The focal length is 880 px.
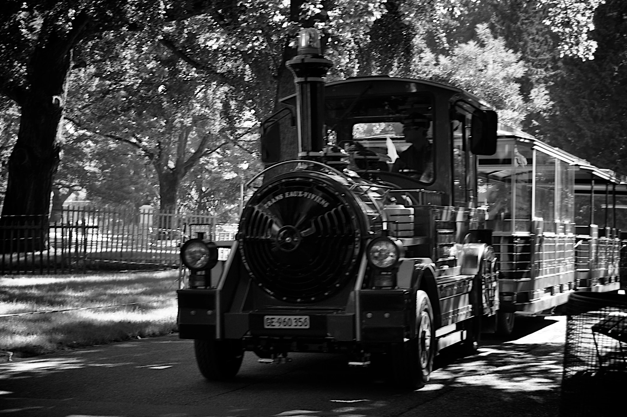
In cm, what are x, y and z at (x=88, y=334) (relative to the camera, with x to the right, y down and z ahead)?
(-293, 165, 1143)

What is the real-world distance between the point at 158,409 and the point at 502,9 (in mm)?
56639

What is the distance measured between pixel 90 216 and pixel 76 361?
1408 cm

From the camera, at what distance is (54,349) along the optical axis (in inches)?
413

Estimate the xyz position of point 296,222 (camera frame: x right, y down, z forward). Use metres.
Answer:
(-0.15, 0.12, 7.79)

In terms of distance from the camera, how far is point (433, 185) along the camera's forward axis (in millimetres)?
9138

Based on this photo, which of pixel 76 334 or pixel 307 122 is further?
pixel 76 334

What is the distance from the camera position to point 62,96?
79.0 feet

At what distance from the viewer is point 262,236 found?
26.1 feet

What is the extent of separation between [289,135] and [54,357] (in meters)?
3.68

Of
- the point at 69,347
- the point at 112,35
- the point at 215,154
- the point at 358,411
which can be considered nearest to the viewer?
the point at 358,411

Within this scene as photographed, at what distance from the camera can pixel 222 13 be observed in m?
22.3

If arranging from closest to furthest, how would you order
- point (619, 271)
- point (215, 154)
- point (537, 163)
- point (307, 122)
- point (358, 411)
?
point (358, 411) < point (307, 122) < point (537, 163) < point (619, 271) < point (215, 154)

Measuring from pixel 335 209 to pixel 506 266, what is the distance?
18.5ft

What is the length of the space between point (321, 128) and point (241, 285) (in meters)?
1.66

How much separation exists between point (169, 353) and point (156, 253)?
49.1ft

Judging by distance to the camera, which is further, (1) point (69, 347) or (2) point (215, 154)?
(2) point (215, 154)

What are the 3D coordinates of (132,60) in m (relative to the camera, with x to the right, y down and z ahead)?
(-6.64, -5.41, 32.18)

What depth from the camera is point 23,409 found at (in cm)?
667

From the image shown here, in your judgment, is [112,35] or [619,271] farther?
[112,35]

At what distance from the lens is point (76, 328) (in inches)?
461

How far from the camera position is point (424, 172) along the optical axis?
918cm

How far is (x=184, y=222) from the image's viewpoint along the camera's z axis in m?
27.4
